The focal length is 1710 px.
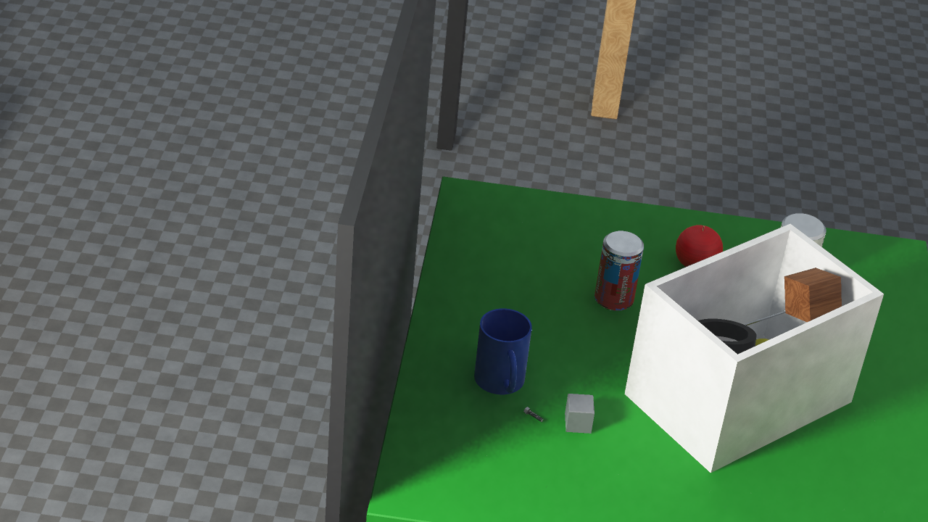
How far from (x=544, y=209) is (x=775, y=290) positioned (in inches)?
18.86

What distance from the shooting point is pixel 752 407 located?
2.498 meters

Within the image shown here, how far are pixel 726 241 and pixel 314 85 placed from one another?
1.863 metres

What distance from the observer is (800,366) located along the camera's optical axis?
8.252ft

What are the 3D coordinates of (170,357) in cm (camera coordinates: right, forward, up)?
(-63.4, 368.6, -20.8)

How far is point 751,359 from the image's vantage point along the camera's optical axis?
2.417m

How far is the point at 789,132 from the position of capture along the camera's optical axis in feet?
15.052

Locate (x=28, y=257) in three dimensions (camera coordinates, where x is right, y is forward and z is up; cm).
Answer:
(-99.9, 391.3, 0.7)

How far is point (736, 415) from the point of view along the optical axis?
97.72 inches

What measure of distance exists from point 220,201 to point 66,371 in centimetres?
69.0

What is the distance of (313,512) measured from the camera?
132.37 inches

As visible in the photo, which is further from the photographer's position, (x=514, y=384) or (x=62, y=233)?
(x=62, y=233)

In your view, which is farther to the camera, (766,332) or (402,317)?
(402,317)

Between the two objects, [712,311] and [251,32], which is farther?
[251,32]

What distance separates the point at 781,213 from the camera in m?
4.289

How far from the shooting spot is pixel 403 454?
8.240 feet

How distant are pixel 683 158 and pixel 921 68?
921 mm
